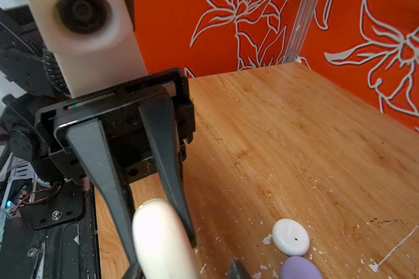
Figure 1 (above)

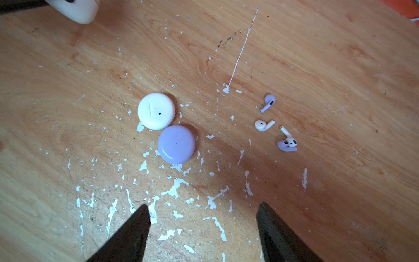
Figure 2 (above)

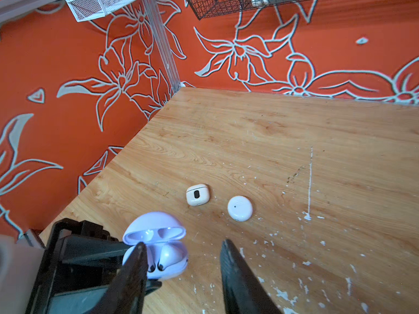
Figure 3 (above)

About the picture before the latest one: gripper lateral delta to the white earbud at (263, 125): Right 9.0cm
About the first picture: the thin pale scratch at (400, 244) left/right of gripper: Right
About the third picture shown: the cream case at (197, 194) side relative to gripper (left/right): Right
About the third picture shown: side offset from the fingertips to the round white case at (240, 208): Right 11.6cm
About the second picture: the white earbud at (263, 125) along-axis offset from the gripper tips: 13.4cm
